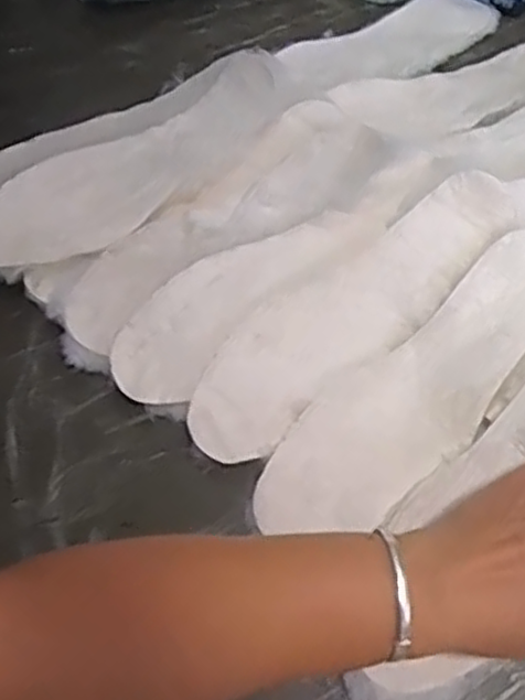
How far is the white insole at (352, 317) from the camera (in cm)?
51.1
